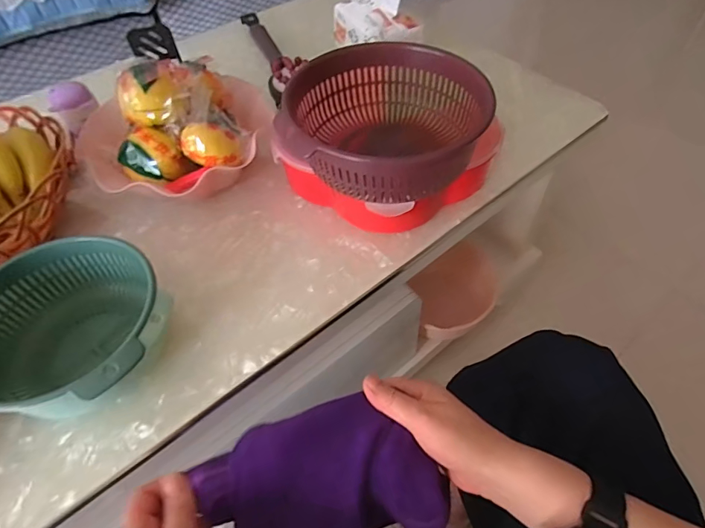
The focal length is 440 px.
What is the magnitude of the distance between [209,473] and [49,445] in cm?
16.5

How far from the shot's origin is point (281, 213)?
54.7 centimetres

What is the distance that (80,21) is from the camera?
1.284m

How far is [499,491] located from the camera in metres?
0.317

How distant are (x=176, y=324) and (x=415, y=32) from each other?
1.796 feet

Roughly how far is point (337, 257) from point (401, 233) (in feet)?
0.269

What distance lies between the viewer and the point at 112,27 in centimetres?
138.7

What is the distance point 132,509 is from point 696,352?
1.229 meters

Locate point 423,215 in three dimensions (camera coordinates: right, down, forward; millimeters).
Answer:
(86, -59, 519)

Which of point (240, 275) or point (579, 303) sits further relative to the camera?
point (579, 303)

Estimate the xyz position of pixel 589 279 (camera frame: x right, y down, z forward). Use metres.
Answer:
(0.527, 0.035, 0.929)

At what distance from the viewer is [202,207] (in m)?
0.558

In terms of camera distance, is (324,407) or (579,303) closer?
(324,407)

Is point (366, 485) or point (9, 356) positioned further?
point (9, 356)

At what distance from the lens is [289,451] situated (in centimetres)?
32.5

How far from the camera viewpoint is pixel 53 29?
123.7cm

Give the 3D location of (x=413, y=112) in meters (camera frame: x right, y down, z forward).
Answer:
(0.077, -0.188, 0.538)

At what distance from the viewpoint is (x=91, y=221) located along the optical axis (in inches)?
22.37

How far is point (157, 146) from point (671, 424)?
1320 mm

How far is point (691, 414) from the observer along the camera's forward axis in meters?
1.053

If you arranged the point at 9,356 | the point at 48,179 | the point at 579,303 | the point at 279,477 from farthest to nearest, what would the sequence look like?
the point at 579,303 > the point at 48,179 > the point at 9,356 > the point at 279,477

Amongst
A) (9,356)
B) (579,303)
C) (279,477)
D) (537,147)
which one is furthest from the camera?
(579,303)

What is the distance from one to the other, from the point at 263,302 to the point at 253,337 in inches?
1.64
